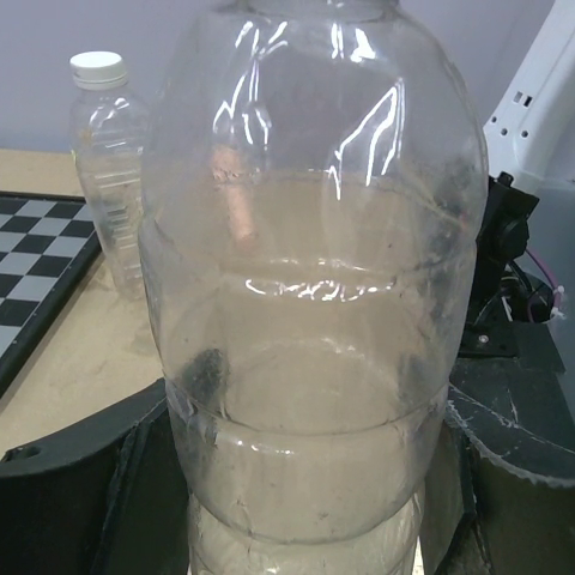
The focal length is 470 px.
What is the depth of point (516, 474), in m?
0.064
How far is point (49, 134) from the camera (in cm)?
73.0
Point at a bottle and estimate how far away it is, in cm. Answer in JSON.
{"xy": [108, 116], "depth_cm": 37.7}
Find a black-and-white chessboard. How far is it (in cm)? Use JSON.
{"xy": [18, 250], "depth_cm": 50.7}
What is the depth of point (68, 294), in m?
0.480
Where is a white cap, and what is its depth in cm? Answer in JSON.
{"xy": [97, 71], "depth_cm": 35.7}
